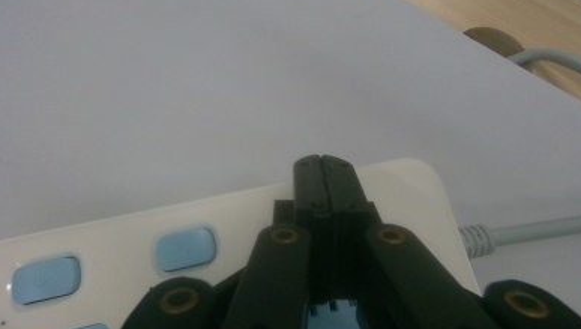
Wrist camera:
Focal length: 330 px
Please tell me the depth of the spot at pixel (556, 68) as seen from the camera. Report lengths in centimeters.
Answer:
Approximately 19.8 cm
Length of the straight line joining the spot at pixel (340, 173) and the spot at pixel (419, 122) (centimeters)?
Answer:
Approximately 8.7 cm
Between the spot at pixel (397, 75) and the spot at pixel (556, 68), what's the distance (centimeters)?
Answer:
Approximately 11.3 cm
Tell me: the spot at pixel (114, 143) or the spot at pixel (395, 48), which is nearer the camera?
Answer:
The spot at pixel (114, 143)
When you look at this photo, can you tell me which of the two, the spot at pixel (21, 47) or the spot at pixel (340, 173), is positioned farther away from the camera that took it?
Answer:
The spot at pixel (21, 47)
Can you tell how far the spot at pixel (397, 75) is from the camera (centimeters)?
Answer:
Approximately 16.7 cm
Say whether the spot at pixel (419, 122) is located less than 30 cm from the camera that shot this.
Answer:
Yes
